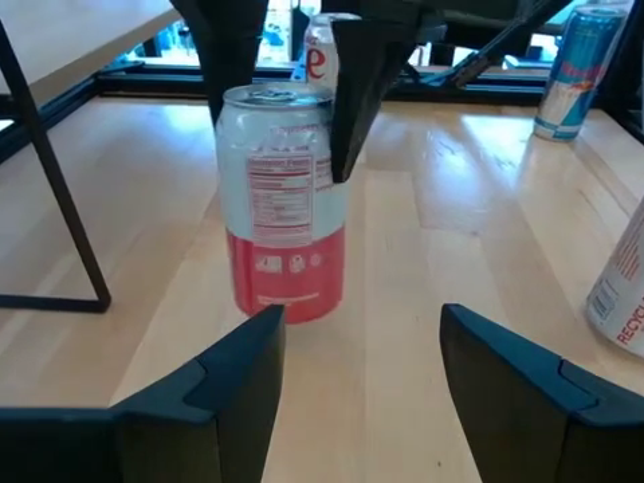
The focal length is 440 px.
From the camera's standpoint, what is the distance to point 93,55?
25.7 cm

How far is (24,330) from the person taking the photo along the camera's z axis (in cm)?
27.3

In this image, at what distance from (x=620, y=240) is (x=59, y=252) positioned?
0.388 m

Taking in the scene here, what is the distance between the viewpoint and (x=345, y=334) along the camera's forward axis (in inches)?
10.82

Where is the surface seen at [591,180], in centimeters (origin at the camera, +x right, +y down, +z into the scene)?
(27.1, -6.2, 43.7)

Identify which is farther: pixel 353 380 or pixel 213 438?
pixel 353 380

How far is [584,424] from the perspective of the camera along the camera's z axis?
2.19 inches

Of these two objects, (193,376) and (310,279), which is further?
(310,279)

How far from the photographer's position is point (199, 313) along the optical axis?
288mm

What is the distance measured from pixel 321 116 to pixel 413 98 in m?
0.456

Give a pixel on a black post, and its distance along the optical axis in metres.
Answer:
[40,146], 0.218 metres

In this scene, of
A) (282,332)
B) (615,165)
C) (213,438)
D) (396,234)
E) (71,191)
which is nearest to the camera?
(213,438)

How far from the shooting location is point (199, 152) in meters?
0.474

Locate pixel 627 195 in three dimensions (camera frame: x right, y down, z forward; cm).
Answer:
(29.4, -4.5, 41.7)

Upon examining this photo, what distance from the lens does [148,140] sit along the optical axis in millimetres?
496

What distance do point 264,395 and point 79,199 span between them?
0.384 meters

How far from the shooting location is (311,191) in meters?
0.193

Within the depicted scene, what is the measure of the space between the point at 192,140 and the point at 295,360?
1.087ft
